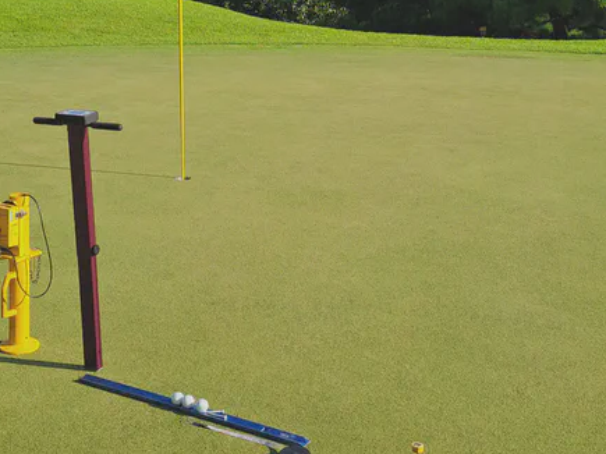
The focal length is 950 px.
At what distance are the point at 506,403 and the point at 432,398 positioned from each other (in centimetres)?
30

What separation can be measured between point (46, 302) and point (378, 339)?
1.78 metres

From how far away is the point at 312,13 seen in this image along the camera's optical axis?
35.6 metres

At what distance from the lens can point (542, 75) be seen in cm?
1581

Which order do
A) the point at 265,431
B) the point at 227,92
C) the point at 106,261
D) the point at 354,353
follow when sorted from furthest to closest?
1. the point at 227,92
2. the point at 106,261
3. the point at 354,353
4. the point at 265,431

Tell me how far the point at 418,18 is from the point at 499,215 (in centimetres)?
3086

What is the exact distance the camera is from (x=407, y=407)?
3889 millimetres

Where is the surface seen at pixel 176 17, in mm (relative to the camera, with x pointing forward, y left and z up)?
(21939, 2970, 4910)

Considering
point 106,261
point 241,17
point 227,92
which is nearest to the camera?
point 106,261

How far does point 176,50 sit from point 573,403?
51.7 ft

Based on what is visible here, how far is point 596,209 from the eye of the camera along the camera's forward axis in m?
7.05

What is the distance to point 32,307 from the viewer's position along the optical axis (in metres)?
4.95

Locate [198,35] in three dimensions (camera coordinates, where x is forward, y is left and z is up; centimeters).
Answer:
(2111, 235, 431)

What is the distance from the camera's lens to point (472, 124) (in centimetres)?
1060

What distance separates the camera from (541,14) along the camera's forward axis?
32648 millimetres

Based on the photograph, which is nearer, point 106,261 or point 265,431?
point 265,431

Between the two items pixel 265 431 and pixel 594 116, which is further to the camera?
pixel 594 116

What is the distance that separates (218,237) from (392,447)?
2.85 metres

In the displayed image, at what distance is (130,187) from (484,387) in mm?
4169

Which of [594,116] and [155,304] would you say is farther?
[594,116]

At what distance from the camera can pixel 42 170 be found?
801 cm

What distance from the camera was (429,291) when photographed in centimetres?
525

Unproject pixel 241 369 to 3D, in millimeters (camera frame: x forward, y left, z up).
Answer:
(4194, 270, -625)
